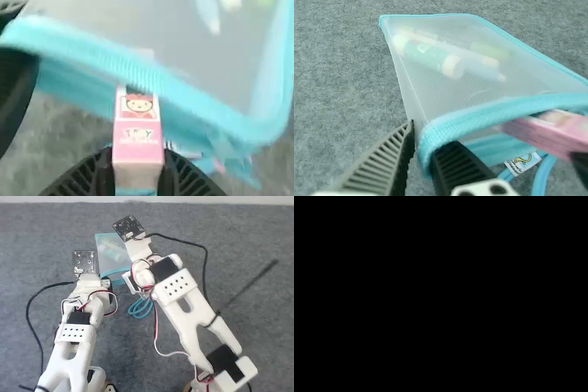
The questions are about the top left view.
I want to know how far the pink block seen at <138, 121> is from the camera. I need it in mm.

122 mm

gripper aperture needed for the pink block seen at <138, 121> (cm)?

1.6 cm

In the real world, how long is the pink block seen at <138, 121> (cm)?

3.6 cm

